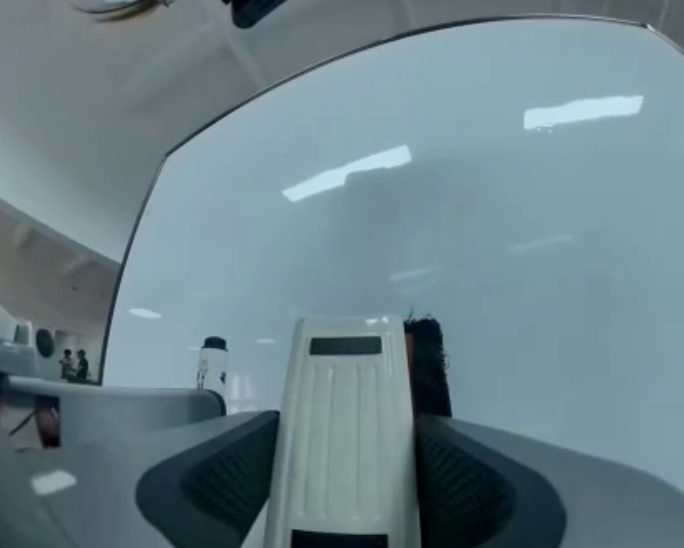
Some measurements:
Query: How far back from the lens is the white eraser at <346, 453> in cm?
Result: 7
Query: Compute the norm of the vector from the spot at <322, 353> to the white eraser at <346, 453>. In cm, please.
Result: 4
Query: Need depth of the spot at <498, 303> from the camera. In cm, please.
Result: 16
